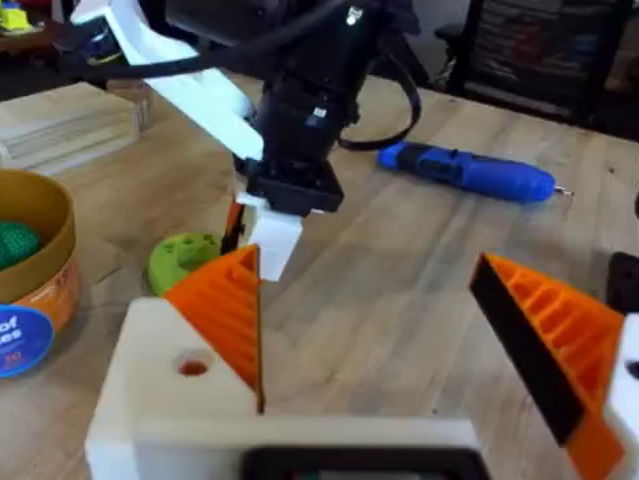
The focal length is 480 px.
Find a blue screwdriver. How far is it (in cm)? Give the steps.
Position in the image: (510, 180)
Endpoints: (380, 153), (572, 194)
Size in the image = sqrt((572 - 380)^2 + (194 - 153)^2) = 196 px
Physical size ≈ 25.4 cm
Depth = focal length * physical size / size in the image = 480 * 25.4 / 196 = 62.2 cm
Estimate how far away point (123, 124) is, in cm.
63.2
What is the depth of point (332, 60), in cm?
27.6
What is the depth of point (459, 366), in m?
0.377
